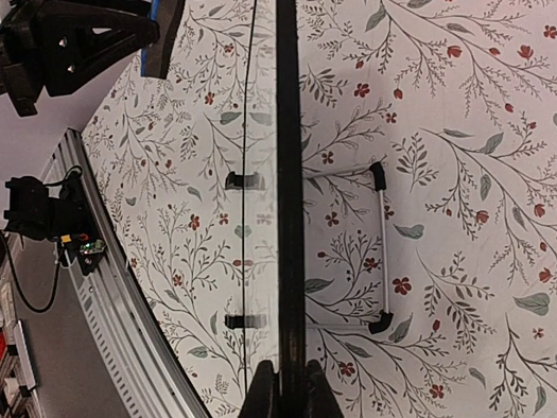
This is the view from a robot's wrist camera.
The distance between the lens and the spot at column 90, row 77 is 214 millimeters.
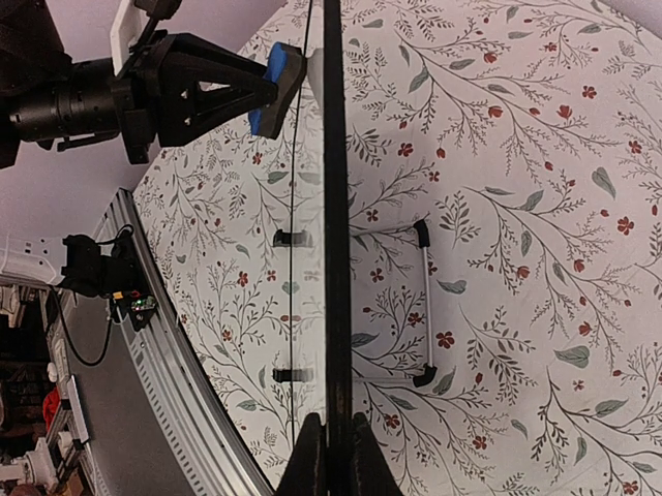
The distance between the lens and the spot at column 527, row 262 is 282 millimeters.
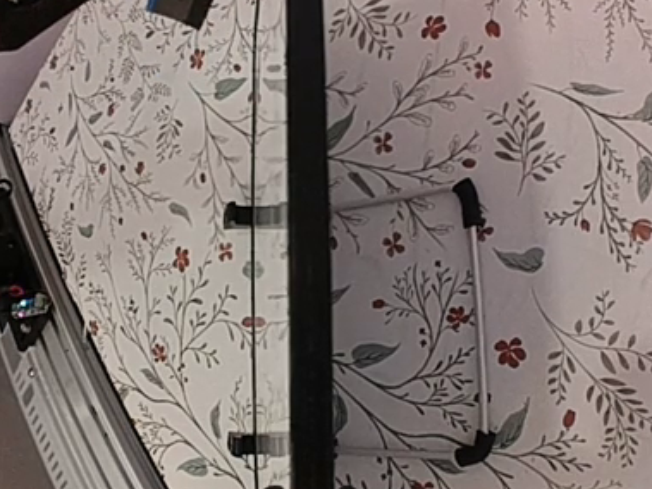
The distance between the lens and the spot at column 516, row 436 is 291 millimeters.
